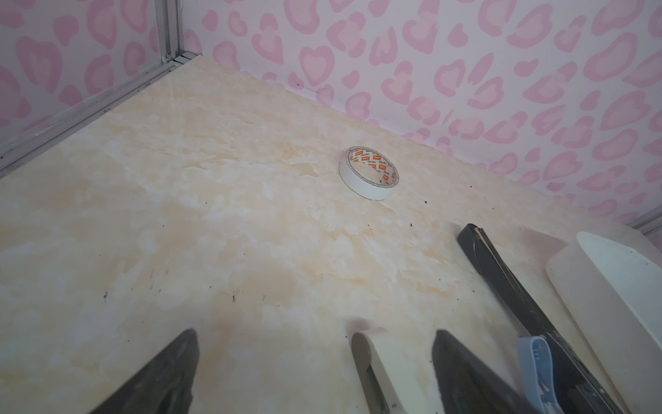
Of the two, the surface at column 69, row 120 and the surface at column 532, row 188, the farther is the surface at column 532, row 188.
The estimated distance from the surface at column 69, row 120 to the surface at column 546, row 142 is 881 millimeters.
Looking through the camera, the surface at column 412, row 21 is about 453 millimeters away.
